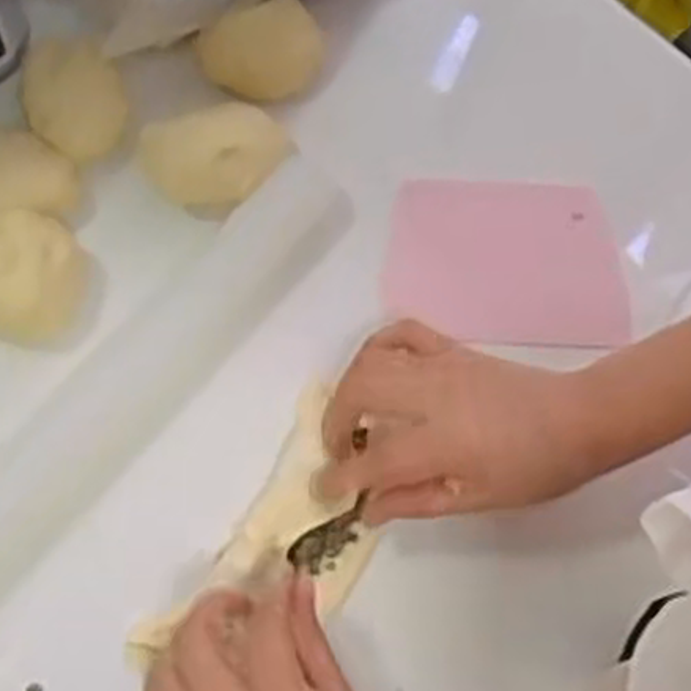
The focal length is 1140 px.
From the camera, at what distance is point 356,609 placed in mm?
558

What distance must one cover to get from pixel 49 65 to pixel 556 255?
292 millimetres

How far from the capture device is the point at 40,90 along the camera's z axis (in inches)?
22.91

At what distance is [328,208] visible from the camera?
61.2cm

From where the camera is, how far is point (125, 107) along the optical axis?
0.596 meters

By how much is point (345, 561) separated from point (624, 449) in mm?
141

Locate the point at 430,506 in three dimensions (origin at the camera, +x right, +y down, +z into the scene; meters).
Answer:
(0.037, 0.071, 0.530)

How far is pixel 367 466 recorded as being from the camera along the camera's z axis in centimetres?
51.7

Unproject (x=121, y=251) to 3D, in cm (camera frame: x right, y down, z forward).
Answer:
(-11.9, -5.0, 59.4)

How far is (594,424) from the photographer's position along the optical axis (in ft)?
1.676

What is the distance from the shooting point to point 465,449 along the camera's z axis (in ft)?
1.682

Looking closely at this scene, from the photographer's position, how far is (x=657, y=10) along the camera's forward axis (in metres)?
1.431

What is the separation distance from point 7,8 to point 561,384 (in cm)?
34.4

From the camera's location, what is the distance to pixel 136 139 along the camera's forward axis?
1.966ft

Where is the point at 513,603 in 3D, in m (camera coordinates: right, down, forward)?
(0.079, 0.122, 0.571)
